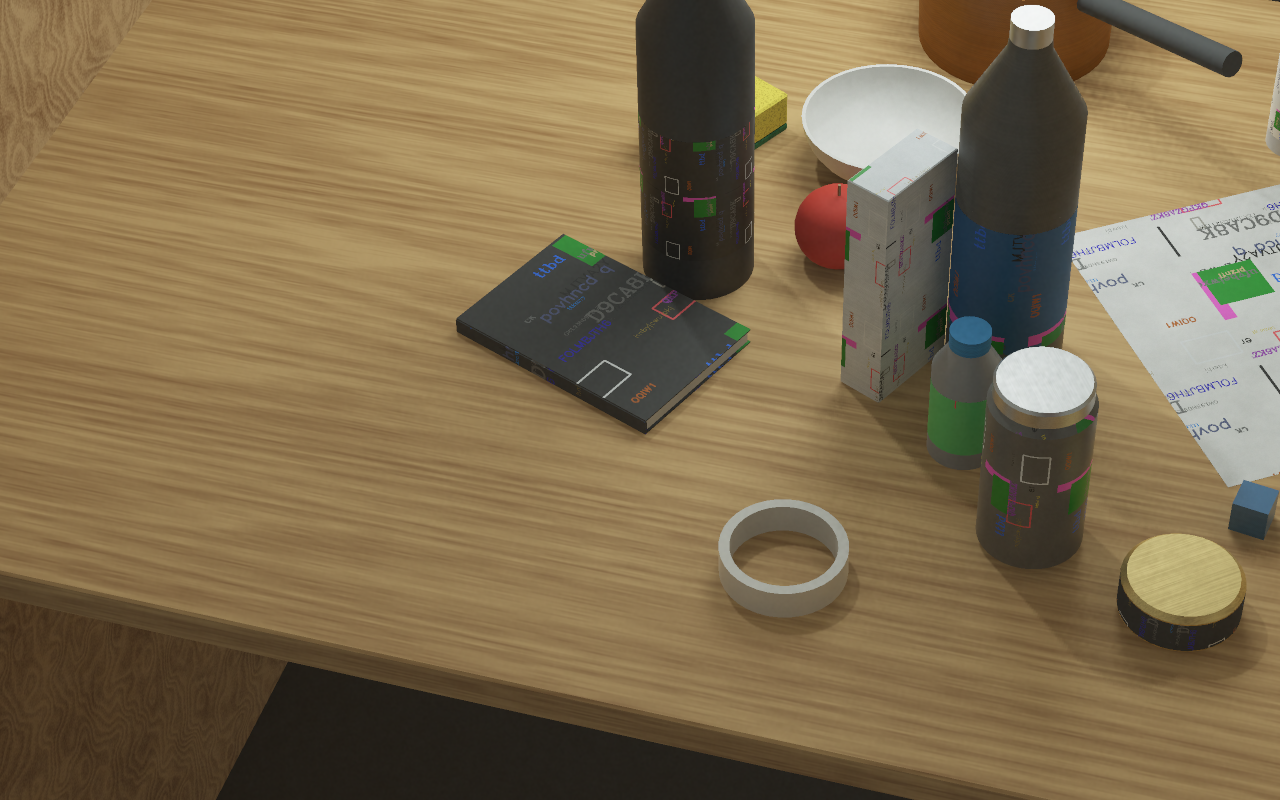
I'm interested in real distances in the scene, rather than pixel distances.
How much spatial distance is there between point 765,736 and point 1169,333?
50.6 centimetres

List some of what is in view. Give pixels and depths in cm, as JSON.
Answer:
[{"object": "bowl", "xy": [878, 113], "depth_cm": 227.8}]

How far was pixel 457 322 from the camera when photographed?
2103 millimetres

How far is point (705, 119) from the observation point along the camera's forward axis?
2.01 metres

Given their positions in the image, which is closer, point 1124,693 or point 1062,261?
point 1124,693

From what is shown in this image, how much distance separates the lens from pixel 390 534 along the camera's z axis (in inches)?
76.94

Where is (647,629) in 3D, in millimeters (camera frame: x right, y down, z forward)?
(5, 158, 1882)

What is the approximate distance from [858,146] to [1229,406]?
0.41 m

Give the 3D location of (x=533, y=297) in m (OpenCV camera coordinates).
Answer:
(-0.082, -0.079, 2.117)

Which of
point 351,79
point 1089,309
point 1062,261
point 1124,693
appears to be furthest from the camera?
point 351,79

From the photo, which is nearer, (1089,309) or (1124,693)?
(1124,693)

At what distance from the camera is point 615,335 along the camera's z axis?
208.3cm

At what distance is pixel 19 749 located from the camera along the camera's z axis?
2.47m

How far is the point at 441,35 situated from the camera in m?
2.40

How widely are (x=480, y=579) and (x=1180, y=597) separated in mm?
483

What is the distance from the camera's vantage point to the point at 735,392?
6.736 feet

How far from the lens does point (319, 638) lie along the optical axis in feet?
6.18

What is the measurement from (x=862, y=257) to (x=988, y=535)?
8.67 inches
